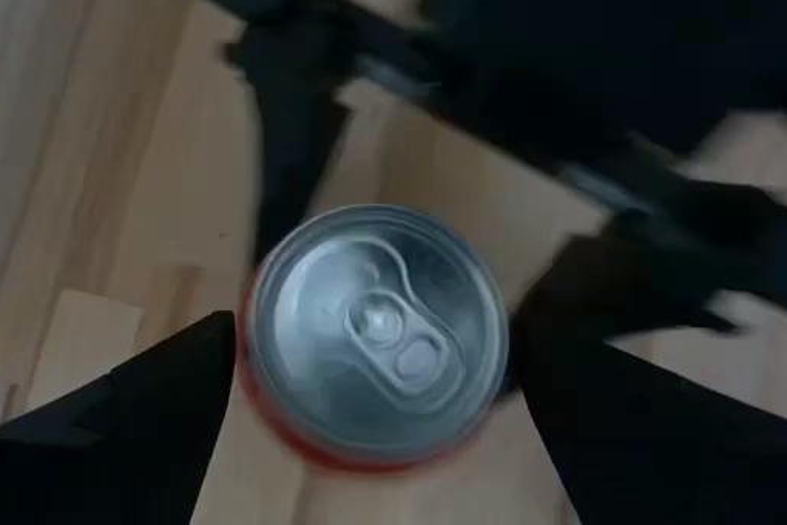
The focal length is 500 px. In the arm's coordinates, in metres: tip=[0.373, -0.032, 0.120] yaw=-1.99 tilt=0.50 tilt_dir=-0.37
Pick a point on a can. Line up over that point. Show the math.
Can: at (372, 331)
Going straight down, the gripper lands at: (379, 338)
Gap right in the image ≈ -0.002 m
Gap up in the image ≈ 0.002 m
Image right, in the arm's axes = (cos(yaw), sin(yaw)) = (cos(-1.99), sin(-1.99)) = (-0.407, -0.913)
Image up, in the arm's axes = (-sin(yaw), cos(yaw)) = (0.913, -0.407)
Move = gap right × image right + gap up × image up = -0.002 × (-0.407, -0.913) + 0.002 × (0.913, -0.407) = (0.003, 0.001) m
Target = tip + move = (0.373, -0.032) + (0.003, 0.001) = (0.376, -0.031) m
Distance to move = √(0.003² + 0.001²) = 0.003 m
Lined up before the move (within 0.02 m)? 0.003 < 0.02, so yes
